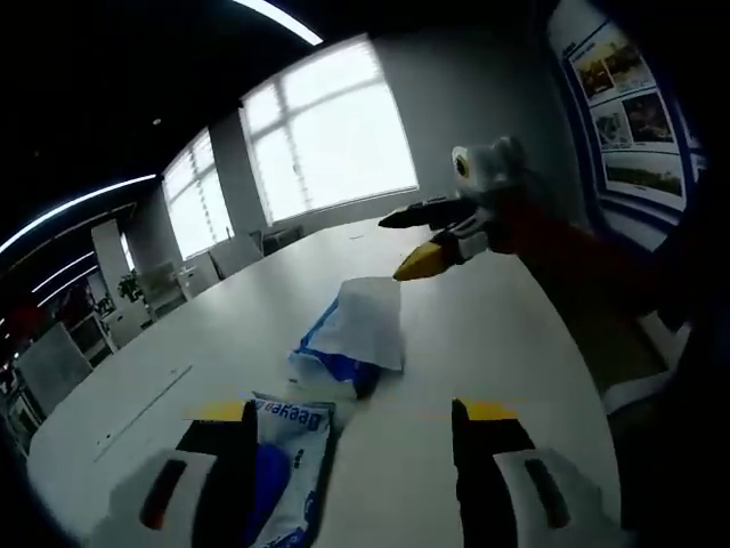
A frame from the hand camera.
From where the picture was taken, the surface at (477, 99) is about 1.38 m away.
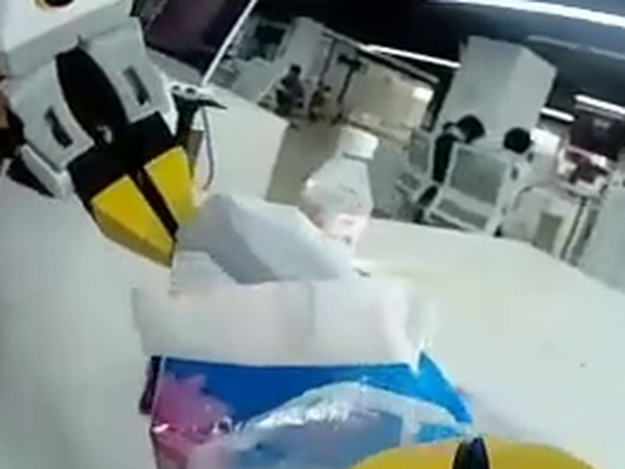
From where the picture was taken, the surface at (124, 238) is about 0.22 m away.
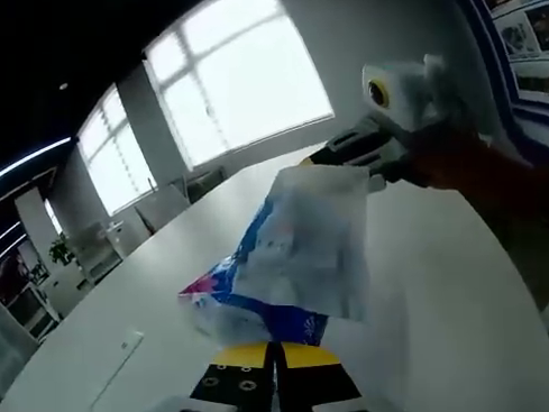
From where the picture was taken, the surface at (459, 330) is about 0.15 m away.
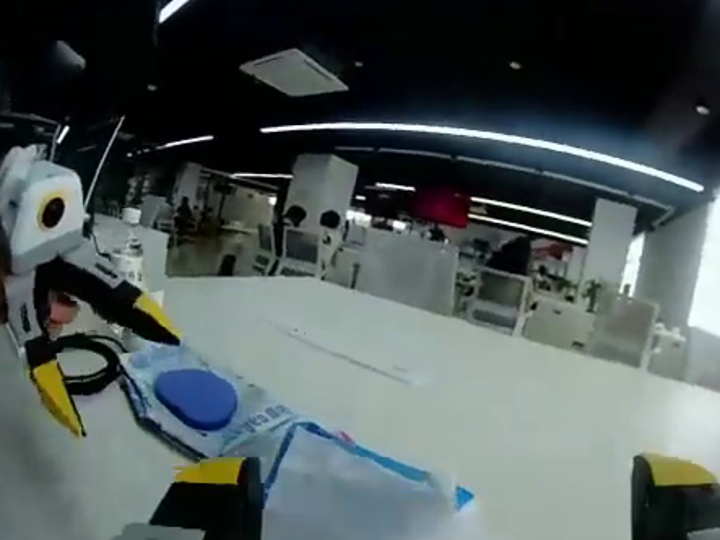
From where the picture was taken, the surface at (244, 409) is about 0.30 m away.
